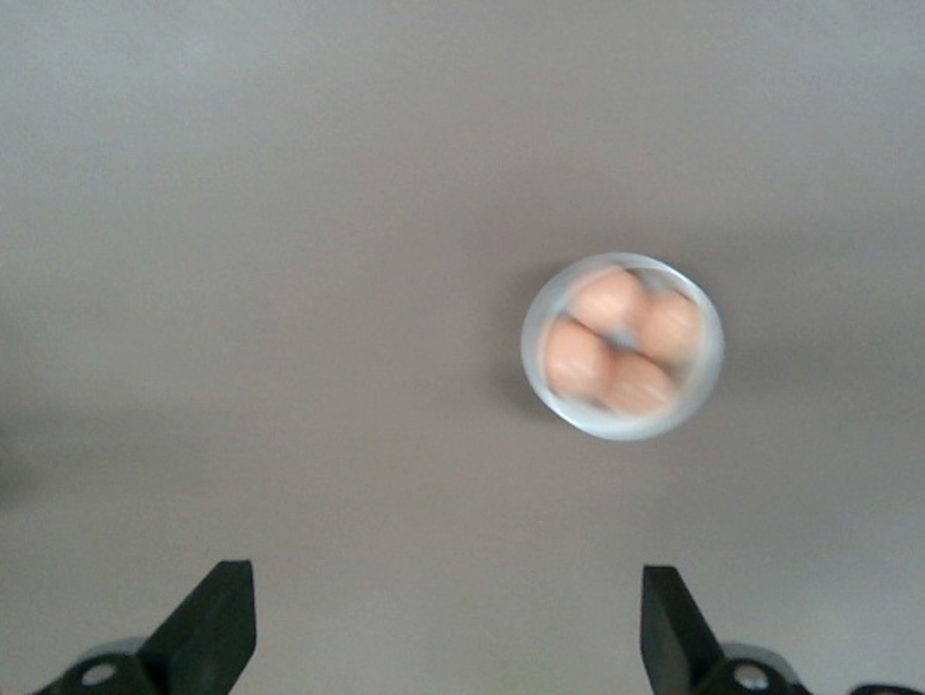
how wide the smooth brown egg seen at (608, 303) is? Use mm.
About 41 mm across.
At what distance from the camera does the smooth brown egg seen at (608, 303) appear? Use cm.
About 41 cm from the camera.
